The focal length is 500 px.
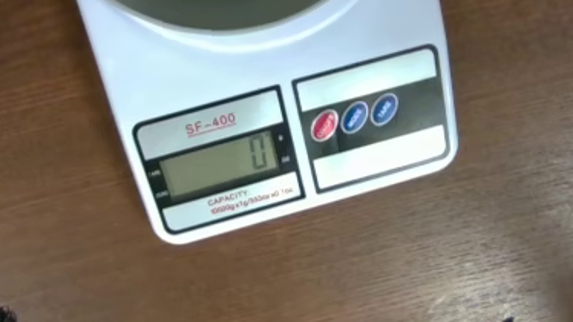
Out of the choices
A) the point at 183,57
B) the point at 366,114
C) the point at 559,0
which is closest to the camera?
the point at 183,57

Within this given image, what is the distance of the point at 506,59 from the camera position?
260 mm

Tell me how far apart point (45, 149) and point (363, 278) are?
175 millimetres

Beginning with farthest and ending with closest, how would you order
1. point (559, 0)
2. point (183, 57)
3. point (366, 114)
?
point (559, 0) > point (366, 114) > point (183, 57)

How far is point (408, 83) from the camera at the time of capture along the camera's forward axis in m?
0.23

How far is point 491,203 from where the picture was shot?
0.891 ft

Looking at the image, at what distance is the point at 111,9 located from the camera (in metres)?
0.20

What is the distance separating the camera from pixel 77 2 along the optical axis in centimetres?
22.4

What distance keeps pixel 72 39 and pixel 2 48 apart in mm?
32

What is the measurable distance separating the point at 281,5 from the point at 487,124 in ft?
0.47

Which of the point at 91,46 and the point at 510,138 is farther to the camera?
the point at 510,138

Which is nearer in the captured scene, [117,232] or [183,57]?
[183,57]

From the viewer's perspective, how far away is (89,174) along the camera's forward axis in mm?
237

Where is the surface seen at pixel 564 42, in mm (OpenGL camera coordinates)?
(143, 61, -263)

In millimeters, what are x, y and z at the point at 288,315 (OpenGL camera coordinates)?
(1, -82, -265)

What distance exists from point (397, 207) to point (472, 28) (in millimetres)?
98

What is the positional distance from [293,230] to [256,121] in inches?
2.56

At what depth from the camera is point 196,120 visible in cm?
22.0

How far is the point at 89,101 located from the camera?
0.761ft

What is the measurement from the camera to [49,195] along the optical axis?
0.24 meters

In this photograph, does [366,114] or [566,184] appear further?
[566,184]

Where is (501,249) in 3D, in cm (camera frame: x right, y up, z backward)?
(11.8, -4.8, -27.7)

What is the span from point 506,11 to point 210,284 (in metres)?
0.20
